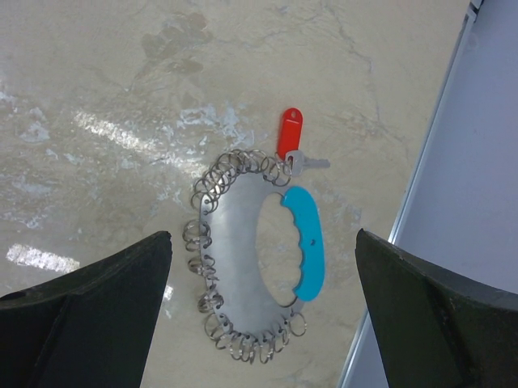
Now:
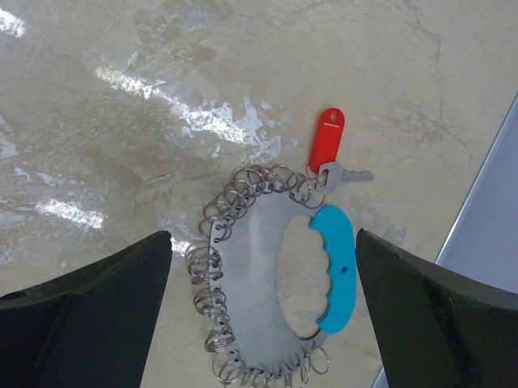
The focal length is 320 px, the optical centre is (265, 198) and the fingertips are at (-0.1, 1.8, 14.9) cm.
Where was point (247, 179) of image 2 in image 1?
[228, 162]
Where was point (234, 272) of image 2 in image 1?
[221, 242]
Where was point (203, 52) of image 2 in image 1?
[192, 66]
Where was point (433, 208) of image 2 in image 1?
[382, 191]
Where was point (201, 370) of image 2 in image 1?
[195, 334]
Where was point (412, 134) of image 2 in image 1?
[357, 131]
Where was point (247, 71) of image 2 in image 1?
[225, 80]
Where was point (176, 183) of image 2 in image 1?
[172, 165]
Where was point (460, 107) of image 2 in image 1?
[393, 111]
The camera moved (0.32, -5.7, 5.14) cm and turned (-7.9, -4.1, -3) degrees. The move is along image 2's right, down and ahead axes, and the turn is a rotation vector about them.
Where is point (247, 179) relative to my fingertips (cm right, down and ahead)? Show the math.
Same point in image 1: (228, 162)
Lens distortion: small
Without the rotation = (228, 162) rotated by (7.9, 4.1, 3) degrees = (254, 115)
Shift in y = 115 - 179 = -64 px
Pixels from centre = 115 - 198 = -83 px
Depth = (focal length * move down - pixels from centre * move ahead) / shift = (320 * (-5.7) - (-83) * 5.14) / (-64) = (-1824 - (-426.62)) / (-64) = -1397.38 / (-64) = 21.8 cm
Right of the camera = (x - centre x) * depth / focal length = (247 - 265) * 21.8 / 320 = -1.2 cm
Down from the camera = (y - centre y) * depth / focal length = (179 - 198) * 21.8 / 320 = -1.3 cm
Offset = (right, down, depth) - fingertips = (-1.2, -1.3, 21.8) - (-0.1, 1.8, 14.9) = (-1.1, -3.1, 6.9) cm
Between the fingers? no
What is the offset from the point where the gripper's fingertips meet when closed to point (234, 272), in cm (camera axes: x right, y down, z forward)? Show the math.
Same point in image 1: (221, 242)
Lens distortion: small
Without the rotation = (221, 242) rotated by (7.9, 4.1, 3) degrees = (243, 196)
Shift in y = 196 - 272 = -76 px
Pixels from centre = 196 - 198 = -2 px
Depth = (focal length * move down - pixels from centre * move ahead) / shift = (320 * (-5.7) - (-2) * 5.14) / (-76) = (-1824 - (-10.28)) / (-76) = -1813.72 / (-76) = 23.9 cm
Right of the camera = (x - centre x) * depth / focal length = (234 - 265) * 23.9 / 320 = -2.3 cm
Down from the camera = (y - centre y) * depth / focal length = (272 - 198) * 23.9 / 320 = 5.5 cm
Offset = (right, down, depth) - fingertips = (-2.3, 5.5, 23.9) - (-0.1, 1.8, 14.9) = (-2.2, 3.7, 9.0) cm
Between the fingers? no
